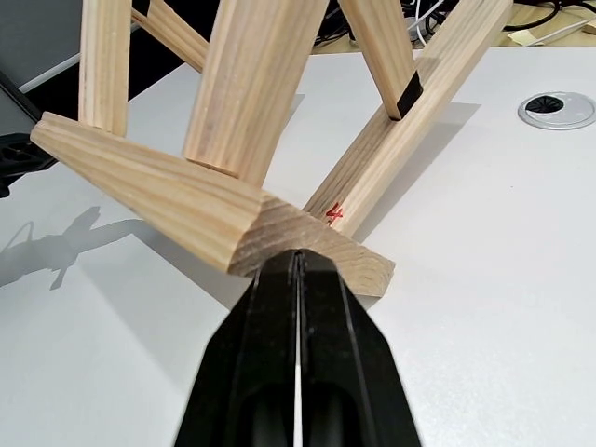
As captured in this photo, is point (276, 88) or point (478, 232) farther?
point (478, 232)

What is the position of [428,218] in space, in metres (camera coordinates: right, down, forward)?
(0.097, -0.016, 0.210)

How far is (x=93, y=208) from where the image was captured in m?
0.39

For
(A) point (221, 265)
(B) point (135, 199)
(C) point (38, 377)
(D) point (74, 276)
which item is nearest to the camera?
(A) point (221, 265)

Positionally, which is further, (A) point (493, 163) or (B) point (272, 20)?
(A) point (493, 163)

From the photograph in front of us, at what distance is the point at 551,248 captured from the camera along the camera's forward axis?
171 millimetres

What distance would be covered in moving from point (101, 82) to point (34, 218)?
0.37 metres

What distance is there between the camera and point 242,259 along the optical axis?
8.9 cm

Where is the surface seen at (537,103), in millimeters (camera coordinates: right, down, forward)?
(212, -120, 248)

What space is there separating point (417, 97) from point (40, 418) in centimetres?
34.6

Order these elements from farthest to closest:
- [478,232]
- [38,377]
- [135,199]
[38,377] > [478,232] > [135,199]

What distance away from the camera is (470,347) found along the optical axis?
0.499ft

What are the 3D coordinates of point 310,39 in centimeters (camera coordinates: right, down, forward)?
(0.5, -7.4, 10.5)

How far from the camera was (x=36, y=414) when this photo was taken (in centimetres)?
20.6

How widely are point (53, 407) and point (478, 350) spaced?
0.29 m

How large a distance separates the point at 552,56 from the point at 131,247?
0.48 m

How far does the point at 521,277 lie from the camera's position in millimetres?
166

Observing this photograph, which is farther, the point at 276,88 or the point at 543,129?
the point at 543,129

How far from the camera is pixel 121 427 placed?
0.18m

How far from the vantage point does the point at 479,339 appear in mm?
153

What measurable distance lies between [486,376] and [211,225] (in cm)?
15.2

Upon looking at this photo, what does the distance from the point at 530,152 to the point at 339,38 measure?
0.44m

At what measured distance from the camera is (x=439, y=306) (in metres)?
0.17
